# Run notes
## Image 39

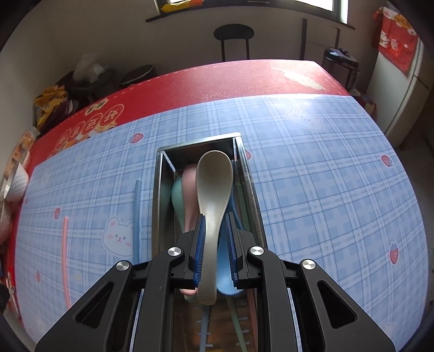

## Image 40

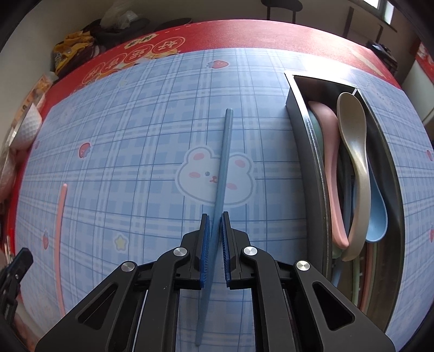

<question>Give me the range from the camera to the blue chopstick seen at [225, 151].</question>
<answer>Roughly 14.7 centimetres.</answer>
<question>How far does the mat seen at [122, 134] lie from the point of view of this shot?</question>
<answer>Roughly 17.4 centimetres.</answer>
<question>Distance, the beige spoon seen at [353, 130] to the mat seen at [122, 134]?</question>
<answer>Roughly 24.1 centimetres.</answer>
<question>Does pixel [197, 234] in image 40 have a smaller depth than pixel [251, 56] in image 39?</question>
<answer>Yes.</answer>
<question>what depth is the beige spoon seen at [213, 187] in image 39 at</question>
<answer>Roughly 15.7 centimetres.</answer>
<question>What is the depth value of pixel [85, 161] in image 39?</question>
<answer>Roughly 26.4 centimetres.</answer>
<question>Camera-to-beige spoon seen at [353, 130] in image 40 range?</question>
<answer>Roughly 10.4 centimetres.</answer>
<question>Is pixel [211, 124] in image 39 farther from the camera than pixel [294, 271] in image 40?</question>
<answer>Yes.</answer>
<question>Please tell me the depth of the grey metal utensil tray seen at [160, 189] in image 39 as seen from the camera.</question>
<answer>Roughly 15.9 centimetres.</answer>
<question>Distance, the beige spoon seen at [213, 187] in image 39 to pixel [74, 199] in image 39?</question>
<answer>Roughly 25.8 centimetres.</answer>
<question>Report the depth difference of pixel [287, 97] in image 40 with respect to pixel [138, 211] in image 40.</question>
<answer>Roughly 2.2 centimetres.</answer>
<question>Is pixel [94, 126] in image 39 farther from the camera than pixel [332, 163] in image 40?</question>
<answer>Yes.</answer>
